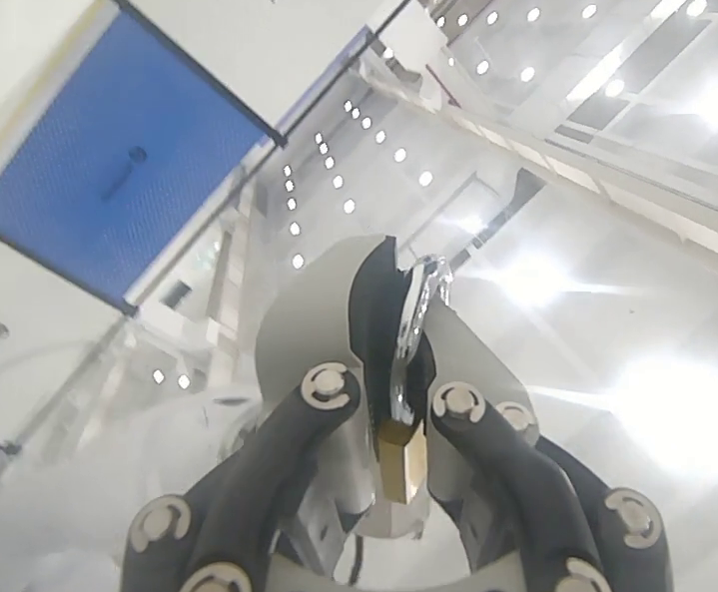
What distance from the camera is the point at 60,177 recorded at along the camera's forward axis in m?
2.945

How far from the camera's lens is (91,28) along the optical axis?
256.8 centimetres

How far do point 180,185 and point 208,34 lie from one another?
88.8 centimetres

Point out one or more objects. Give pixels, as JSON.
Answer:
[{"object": "lock", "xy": [401, 461]}]

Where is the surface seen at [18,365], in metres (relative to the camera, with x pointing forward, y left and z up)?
(3.660, 2.481, -0.510)

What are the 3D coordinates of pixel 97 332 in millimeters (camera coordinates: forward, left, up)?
(3553, 1853, -262)

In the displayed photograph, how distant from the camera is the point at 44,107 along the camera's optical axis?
2.744 meters

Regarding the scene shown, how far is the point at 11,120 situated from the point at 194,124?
98.7cm

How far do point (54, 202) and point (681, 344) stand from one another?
7161 millimetres

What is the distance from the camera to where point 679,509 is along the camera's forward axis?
5771mm

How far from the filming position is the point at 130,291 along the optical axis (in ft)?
11.035

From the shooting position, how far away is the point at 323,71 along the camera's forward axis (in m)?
2.757

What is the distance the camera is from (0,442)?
3985 millimetres

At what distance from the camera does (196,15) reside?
256.1 centimetres
